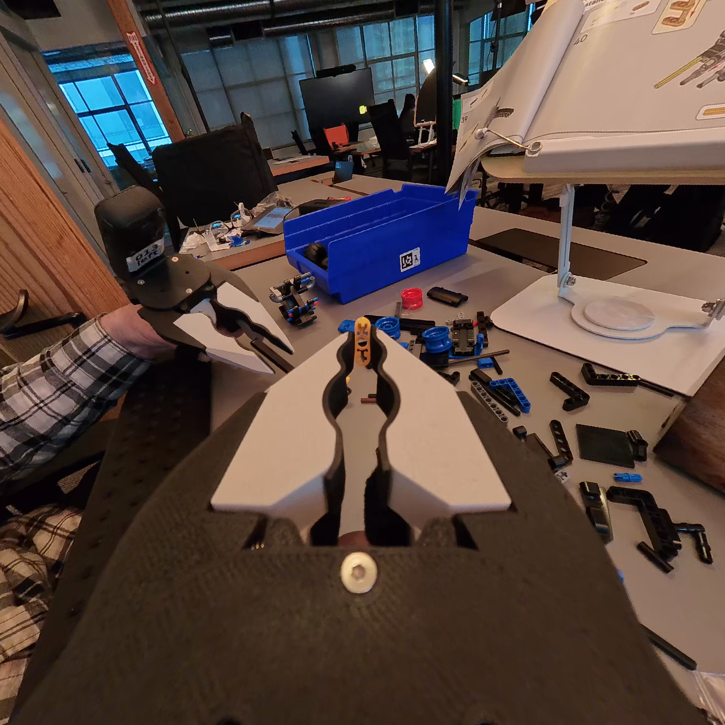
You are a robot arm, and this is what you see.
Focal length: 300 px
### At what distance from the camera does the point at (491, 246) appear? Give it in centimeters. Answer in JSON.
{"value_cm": 57.2}

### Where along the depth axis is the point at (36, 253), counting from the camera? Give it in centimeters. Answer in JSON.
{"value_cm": 50.7}

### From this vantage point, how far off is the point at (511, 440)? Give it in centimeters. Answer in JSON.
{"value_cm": 7.9}

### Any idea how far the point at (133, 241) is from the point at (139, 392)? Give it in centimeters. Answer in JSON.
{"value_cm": 19.2}

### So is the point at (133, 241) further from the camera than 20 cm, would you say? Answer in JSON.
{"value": true}

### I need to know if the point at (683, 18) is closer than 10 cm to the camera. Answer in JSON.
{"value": false}

